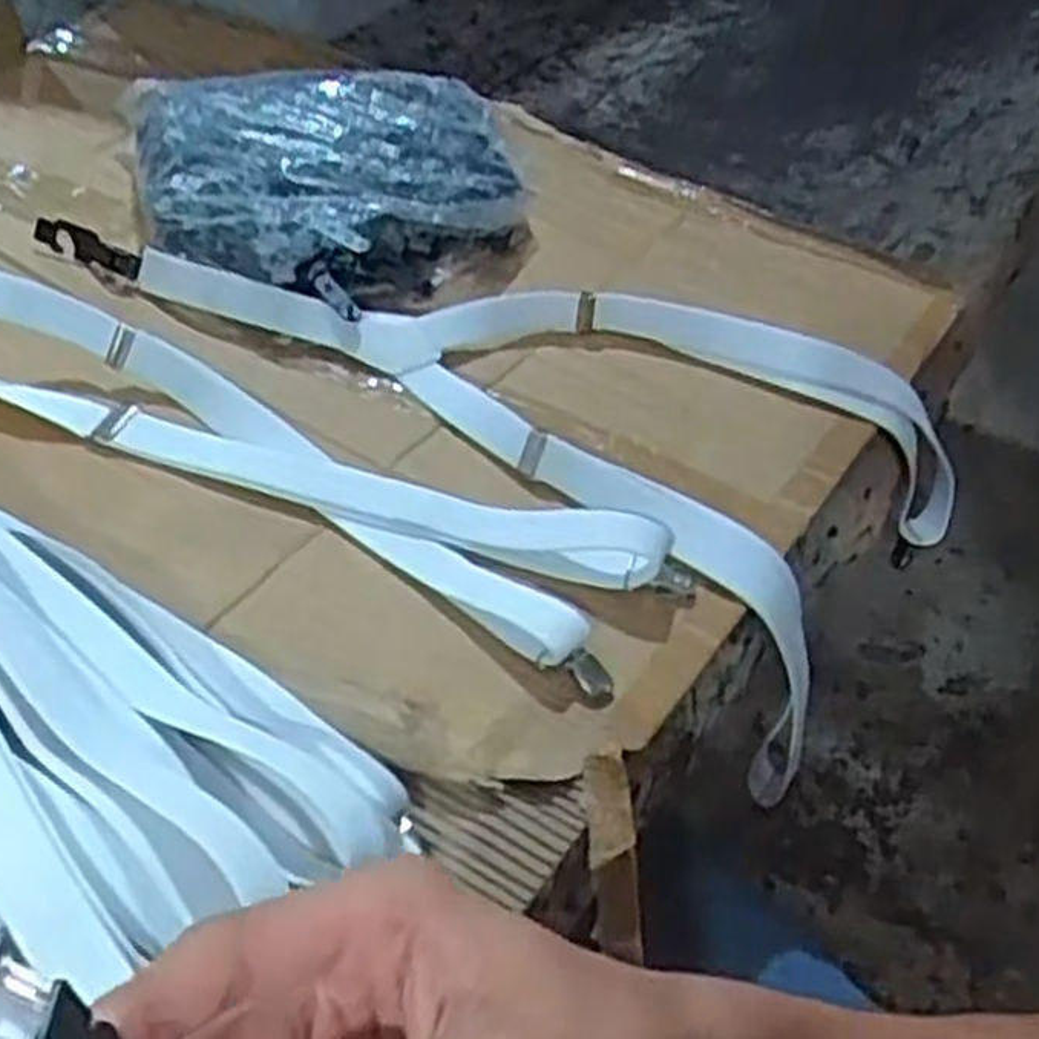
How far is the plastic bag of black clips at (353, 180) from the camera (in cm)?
75.0
